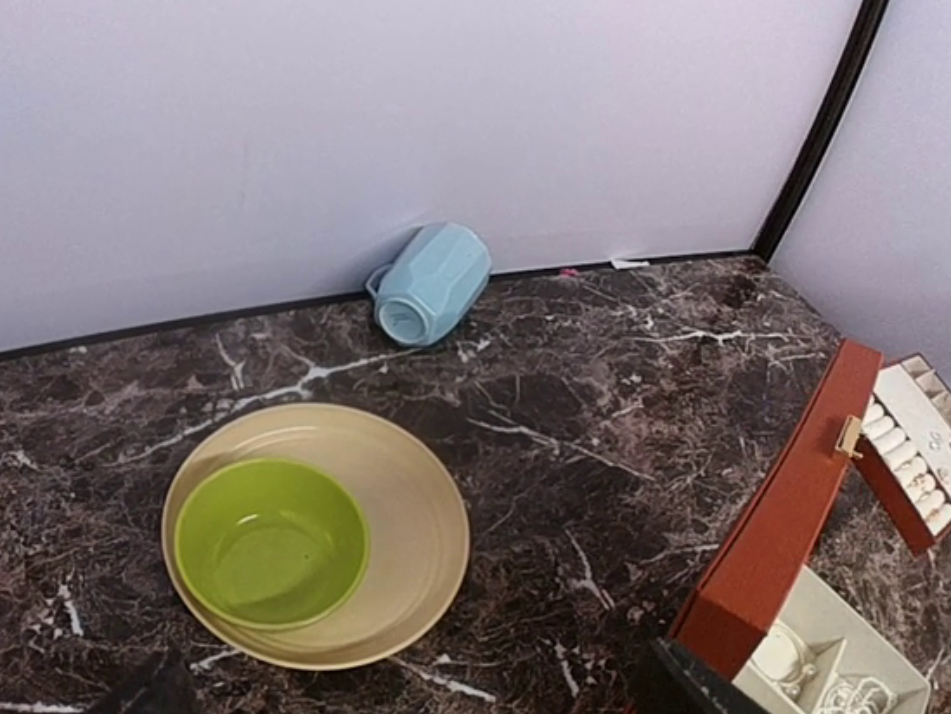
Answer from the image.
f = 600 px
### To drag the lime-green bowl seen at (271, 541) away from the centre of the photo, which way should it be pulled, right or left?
left

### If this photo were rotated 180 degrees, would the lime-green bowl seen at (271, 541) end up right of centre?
yes

